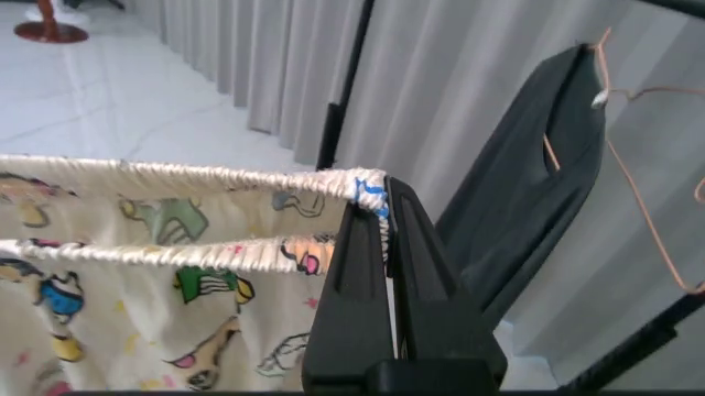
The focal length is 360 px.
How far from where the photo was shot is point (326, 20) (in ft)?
4.890

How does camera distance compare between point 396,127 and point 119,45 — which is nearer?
point 396,127

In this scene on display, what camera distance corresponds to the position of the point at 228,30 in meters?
2.065

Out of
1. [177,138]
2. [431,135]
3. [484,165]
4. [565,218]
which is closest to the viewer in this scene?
[565,218]

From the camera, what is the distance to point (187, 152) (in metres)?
1.729

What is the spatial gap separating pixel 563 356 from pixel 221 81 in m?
2.285

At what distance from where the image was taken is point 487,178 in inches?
27.38

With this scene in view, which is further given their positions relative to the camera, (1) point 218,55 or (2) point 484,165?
(1) point 218,55

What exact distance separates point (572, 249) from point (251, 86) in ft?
5.466

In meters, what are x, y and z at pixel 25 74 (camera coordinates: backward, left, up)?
(-1.917, 1.797, 0.672)

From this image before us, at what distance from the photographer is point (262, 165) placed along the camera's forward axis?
179.5 centimetres

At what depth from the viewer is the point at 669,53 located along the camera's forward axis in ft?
2.626

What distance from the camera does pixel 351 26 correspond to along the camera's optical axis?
55.44 inches

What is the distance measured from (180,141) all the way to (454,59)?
53.56 inches

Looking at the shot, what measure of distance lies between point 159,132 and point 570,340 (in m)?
2.004

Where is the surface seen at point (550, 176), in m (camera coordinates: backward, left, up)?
(-0.456, -0.255, 0.026)

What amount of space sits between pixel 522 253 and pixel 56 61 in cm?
273.4

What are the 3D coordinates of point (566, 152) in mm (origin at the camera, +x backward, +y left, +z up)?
(-461, -280, 58)

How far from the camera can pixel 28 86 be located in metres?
1.830

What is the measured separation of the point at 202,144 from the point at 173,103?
0.450m

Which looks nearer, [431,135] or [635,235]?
[635,235]

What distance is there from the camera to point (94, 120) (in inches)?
68.61

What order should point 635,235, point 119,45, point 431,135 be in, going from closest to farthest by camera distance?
point 635,235, point 431,135, point 119,45
